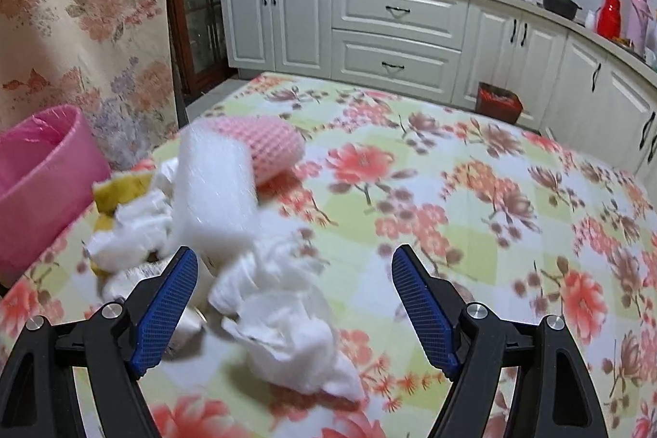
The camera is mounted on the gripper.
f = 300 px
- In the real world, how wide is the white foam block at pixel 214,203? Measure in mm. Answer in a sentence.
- My estimate is 57 millimeters.
